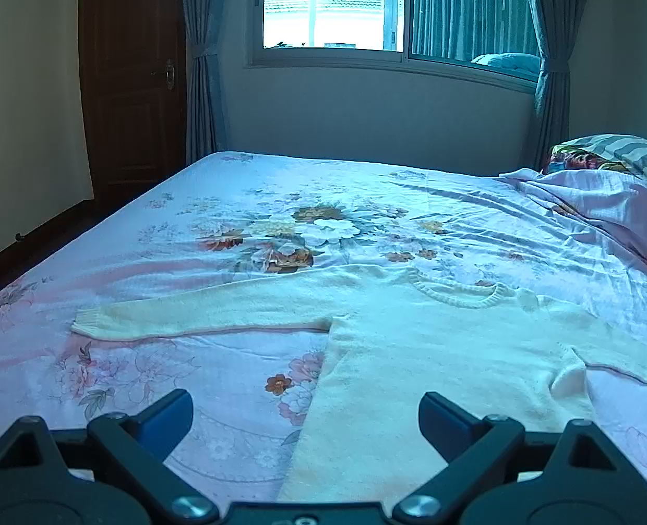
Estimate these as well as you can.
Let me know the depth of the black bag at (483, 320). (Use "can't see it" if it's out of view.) can't see it
Please tell me whether point (412, 118) or the bed at (118, 367) is farther from the camera. (Use "can't see it" if it's out of view.) Point (412, 118) is further away.
distance from camera to point (57, 20)? Point (57, 20) sits about 1.75 m away.
Where in the image do you see the sweater, and how far from the camera (in m)? (Use "can't see it" if it's out of view.) (427, 345), 0.50 m
How much is the distance from point (392, 107) to point (493, 198)? 1.09 m
